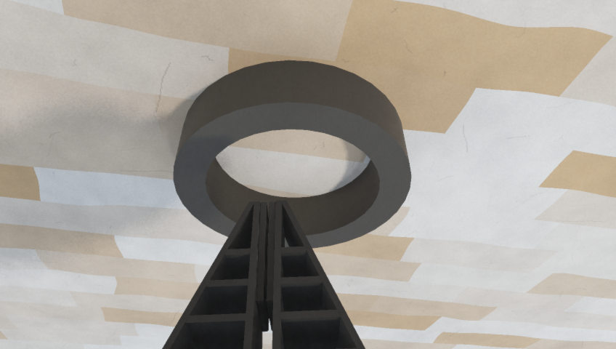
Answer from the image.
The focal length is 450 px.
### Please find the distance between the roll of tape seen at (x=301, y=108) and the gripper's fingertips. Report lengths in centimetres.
4.4 centimetres.

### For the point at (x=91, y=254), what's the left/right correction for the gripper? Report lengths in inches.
4.9 inches to the left.

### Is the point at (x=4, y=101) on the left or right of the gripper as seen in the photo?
Left.

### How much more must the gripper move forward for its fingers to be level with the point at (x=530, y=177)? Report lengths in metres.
0.066 metres.

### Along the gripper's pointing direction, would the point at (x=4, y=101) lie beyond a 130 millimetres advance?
No.

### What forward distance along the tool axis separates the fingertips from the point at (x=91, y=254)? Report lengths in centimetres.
7.8 centimetres.

